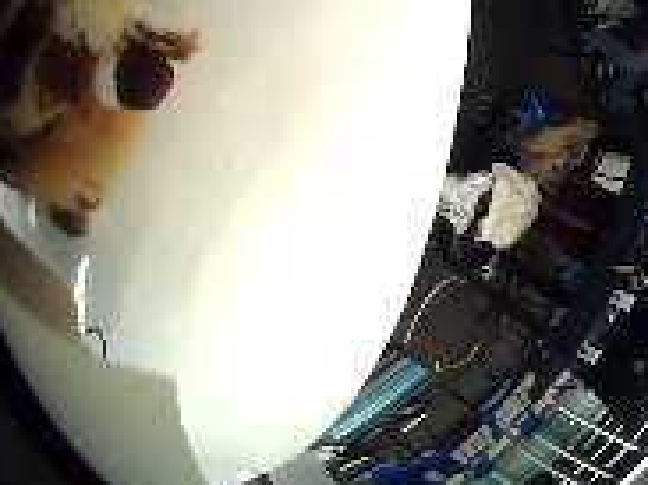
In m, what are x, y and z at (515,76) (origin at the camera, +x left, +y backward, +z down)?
(-0.907, -0.874, -0.785)

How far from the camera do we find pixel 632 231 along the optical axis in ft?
1.332

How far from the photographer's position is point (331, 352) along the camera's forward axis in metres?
0.184

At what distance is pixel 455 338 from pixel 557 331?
4.959ft

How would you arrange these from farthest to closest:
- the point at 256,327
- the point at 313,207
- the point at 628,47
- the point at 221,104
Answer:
the point at 628,47 → the point at 256,327 → the point at 313,207 → the point at 221,104

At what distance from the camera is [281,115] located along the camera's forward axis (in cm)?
9.4

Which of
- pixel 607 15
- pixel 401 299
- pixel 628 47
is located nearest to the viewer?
pixel 401 299

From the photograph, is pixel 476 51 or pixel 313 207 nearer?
pixel 313 207

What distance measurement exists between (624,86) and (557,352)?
1.134m

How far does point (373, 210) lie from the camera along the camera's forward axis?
131mm

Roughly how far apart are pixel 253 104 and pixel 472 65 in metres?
1.143

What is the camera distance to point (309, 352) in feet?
0.577

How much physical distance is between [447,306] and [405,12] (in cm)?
189.6

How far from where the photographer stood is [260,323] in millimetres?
150

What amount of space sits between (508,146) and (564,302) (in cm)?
80.6

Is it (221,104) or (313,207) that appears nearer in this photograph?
(221,104)

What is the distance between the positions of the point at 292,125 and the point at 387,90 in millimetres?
43

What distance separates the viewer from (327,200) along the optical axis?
12.0cm

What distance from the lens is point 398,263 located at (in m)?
0.159

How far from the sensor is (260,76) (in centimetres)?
8.4

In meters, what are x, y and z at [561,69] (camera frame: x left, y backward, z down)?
(-1.445, -0.928, -1.016)

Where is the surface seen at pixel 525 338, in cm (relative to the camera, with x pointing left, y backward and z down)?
(-170.8, -208.0, 107.9)

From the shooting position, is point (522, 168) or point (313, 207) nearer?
point (313, 207)
